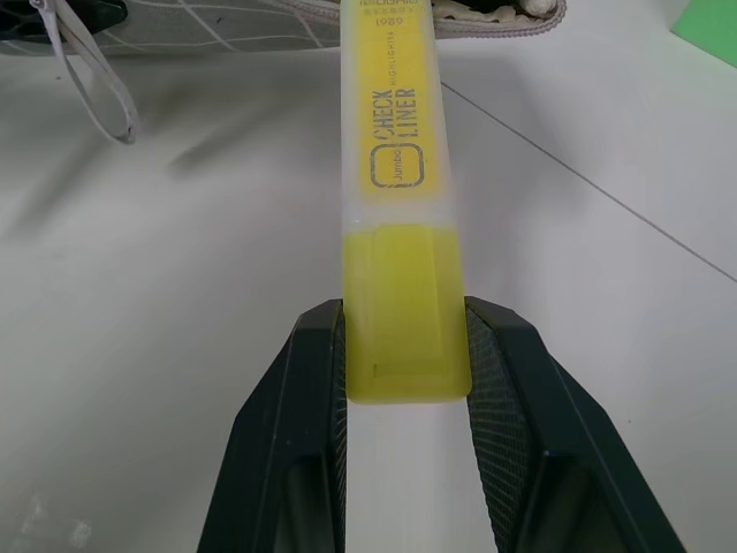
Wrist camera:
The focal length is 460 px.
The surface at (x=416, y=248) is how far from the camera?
9.3 centimetres
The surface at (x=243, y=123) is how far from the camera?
21.6 centimetres
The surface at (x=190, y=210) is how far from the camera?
19.1 centimetres
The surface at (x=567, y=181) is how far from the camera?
22.6 centimetres
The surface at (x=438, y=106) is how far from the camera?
10.8 centimetres
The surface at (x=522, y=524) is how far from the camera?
6.4 centimetres
